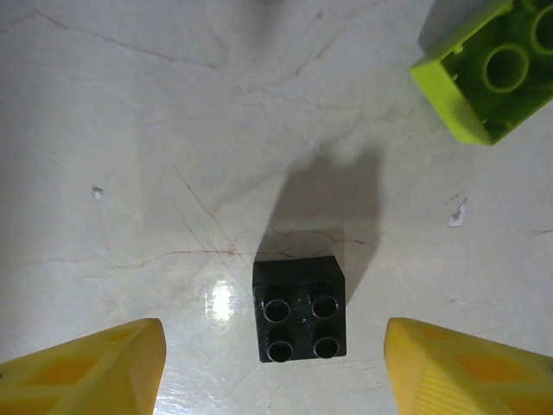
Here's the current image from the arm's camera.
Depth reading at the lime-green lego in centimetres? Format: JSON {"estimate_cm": 9.9}
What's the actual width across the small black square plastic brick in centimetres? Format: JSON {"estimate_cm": 3.1}
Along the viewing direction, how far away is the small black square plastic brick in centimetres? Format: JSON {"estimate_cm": 11.5}
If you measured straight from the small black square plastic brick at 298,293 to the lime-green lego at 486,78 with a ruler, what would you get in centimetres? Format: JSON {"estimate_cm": 8.8}
